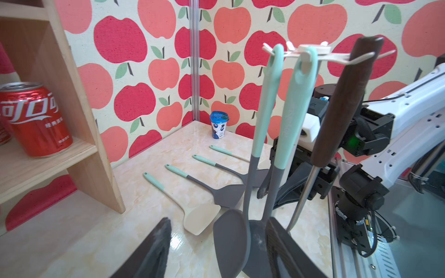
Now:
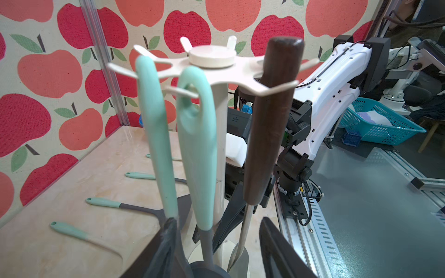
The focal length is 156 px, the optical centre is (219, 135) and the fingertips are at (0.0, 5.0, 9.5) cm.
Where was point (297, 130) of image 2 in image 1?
[372, 138]
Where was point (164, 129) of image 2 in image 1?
[277, 87]
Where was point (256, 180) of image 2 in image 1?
[327, 141]
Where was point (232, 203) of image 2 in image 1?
[293, 175]
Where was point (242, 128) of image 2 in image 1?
[319, 111]
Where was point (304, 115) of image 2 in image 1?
[383, 127]
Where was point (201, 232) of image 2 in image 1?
[274, 173]
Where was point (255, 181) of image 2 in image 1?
[326, 141]
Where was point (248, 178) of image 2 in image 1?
[320, 140]
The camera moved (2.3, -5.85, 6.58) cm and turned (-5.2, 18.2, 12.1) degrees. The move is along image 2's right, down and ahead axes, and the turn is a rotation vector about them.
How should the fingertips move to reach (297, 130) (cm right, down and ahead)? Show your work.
In image 1: (372, 138)
Lens distortion: small
Corrected for the turn = (372, 138) rotated by (5.2, -18.2, -12.1) degrees = (294, 103)
Shift in y = 103 - 130 = -27 px
Pixels from centre = 103 - 135 = -32 px
Depth = (focal length * move down - pixels from centre * move ahead) / shift = (156 * (-5.85) - (-32) * 6.58) / (-27) = (-912.6 - (-210.56)) / (-27) = -702.04 / (-27) = 26.0 cm
Right of the camera = (x - centre x) * depth / focal length = (297 - 219) * 26.0 / 156 = 13.0 cm
Down from the camera = (y - centre y) * depth / focal length = (130 - 135) * 26.0 / 156 = -0.8 cm
From the fingertips = (right, down, depth) - fingertips = (13.0, -0.8, 26.0) - (0.0, 5.0, 9.5) = (13.0, -5.8, 16.5) cm
Between the fingers? no
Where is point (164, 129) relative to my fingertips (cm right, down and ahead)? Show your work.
In image 1: (277, 87)
Lens distortion: small
Corrected for the turn = (277, 87) rotated by (5.2, -18.2, -12.1) degrees = (214, 68)
Shift in y = 68 - 129 = -61 px
Pixels from centre = 68 - 135 = -67 px
Depth = (focal length * move down - pixels from centre * move ahead) / shift = (156 * (-5.85) - (-67) * 6.58) / (-61) = (-912.6 - (-440.86)) / (-61) = -471.74 / (-61) = 7.7 cm
Right of the camera = (x - centre x) * depth / focal length = (164 - 219) * 7.7 / 156 = -2.7 cm
Down from the camera = (y - centre y) * depth / focal length = (129 - 135) * 7.7 / 156 = -0.3 cm
From the fingertips = (right, down, depth) - fingertips = (-2.7, -0.3, 7.7) - (0.0, 5.0, 9.5) = (-2.7, -5.3, -1.8) cm
Between the fingers? no
